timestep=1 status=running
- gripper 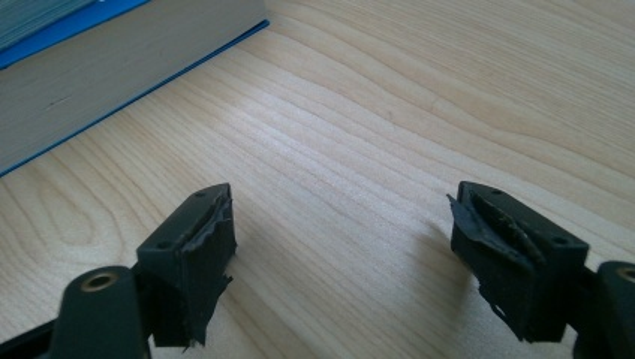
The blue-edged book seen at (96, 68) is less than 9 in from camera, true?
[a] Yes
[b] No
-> a
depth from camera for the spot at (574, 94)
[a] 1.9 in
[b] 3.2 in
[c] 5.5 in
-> c
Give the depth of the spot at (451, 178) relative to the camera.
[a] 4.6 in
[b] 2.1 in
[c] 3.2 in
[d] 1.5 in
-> a
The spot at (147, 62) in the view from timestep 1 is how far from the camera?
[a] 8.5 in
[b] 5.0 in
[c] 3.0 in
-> b
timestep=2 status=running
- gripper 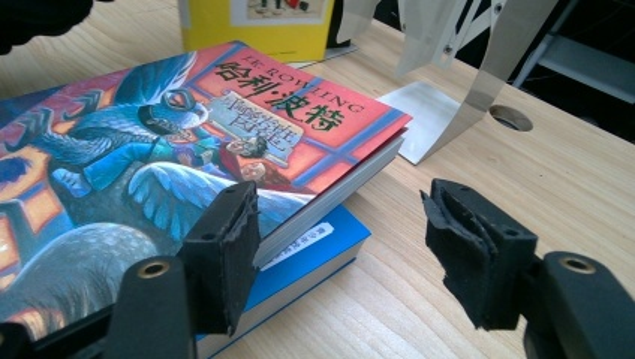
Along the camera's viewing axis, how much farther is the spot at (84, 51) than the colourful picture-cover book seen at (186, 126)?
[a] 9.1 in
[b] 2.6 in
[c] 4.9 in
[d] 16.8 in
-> c
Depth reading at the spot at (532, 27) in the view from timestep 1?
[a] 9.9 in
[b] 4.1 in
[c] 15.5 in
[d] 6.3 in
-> d
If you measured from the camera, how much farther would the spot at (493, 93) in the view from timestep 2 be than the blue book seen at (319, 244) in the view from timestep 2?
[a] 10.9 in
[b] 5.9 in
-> b
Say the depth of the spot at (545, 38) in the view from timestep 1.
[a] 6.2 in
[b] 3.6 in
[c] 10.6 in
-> a
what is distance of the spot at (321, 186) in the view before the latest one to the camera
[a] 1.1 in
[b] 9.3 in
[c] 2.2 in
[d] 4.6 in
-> d
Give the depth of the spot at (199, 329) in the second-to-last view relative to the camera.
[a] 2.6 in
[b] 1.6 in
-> a
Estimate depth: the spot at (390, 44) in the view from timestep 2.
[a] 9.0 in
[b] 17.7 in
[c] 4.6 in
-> b
